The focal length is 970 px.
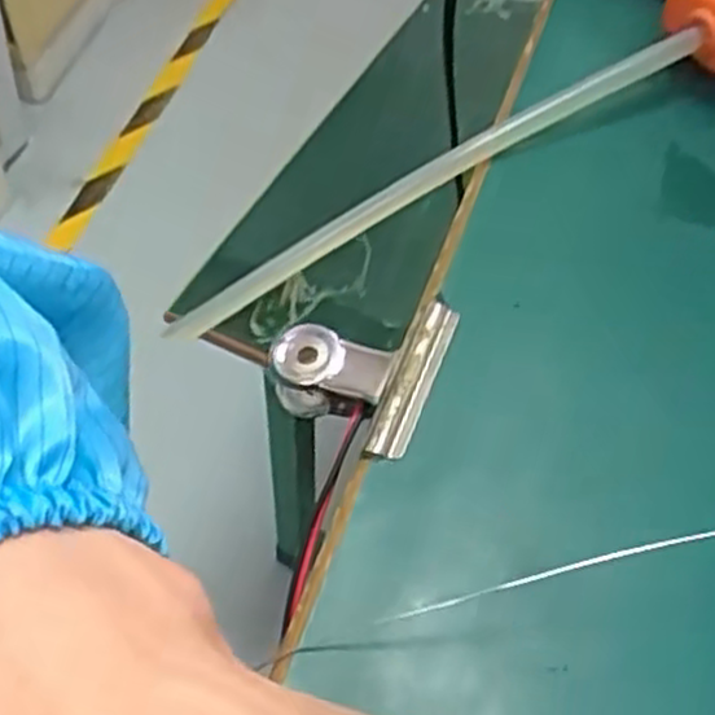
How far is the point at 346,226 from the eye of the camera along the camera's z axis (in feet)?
0.989

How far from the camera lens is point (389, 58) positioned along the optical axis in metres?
0.869

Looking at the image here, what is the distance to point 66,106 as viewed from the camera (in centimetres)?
149.0

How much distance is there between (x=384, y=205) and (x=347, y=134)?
531 mm

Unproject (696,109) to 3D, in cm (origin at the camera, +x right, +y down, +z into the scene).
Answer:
(10.9, -7.8, 32.5)

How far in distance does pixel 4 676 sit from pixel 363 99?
0.723 meters

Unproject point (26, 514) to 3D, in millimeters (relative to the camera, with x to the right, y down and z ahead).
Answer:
(-66, 32, 191)

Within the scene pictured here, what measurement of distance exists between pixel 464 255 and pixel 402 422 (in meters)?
0.125

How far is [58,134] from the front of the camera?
4.894 ft

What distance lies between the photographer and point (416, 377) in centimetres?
25.8

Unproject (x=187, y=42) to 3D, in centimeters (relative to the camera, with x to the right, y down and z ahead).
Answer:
(-25.9, -47.1, 155.8)

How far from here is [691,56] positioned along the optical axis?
1.071ft

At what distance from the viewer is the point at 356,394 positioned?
26.1cm

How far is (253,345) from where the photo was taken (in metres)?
0.647

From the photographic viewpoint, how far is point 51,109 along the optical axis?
1481 millimetres
